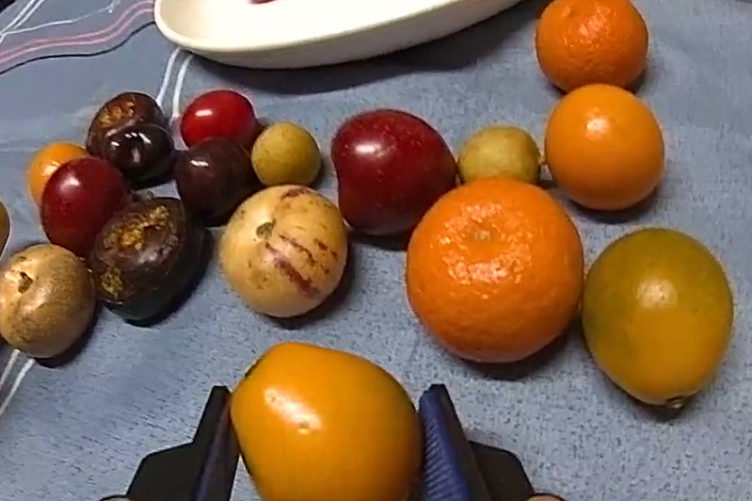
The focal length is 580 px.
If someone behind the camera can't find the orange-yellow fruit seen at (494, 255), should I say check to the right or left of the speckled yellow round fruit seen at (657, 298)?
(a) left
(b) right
a
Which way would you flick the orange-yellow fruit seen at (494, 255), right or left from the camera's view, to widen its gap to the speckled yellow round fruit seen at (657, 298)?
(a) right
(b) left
b
